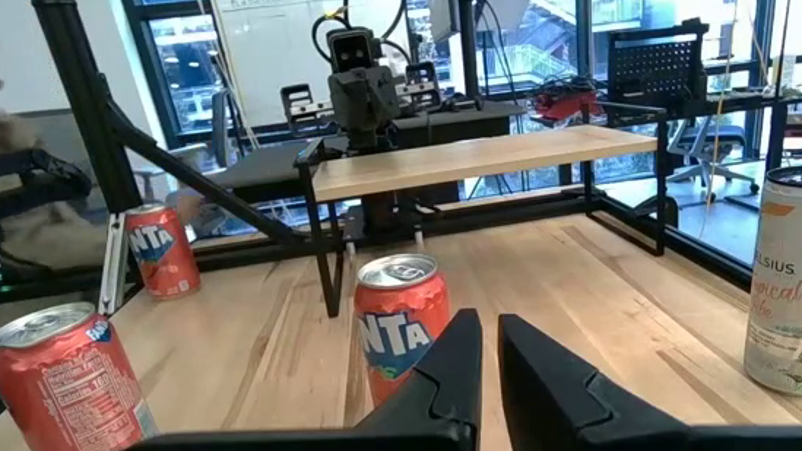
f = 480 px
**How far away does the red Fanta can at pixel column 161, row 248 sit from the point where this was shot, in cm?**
about 61.0cm

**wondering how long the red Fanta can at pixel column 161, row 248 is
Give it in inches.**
about 4.9in

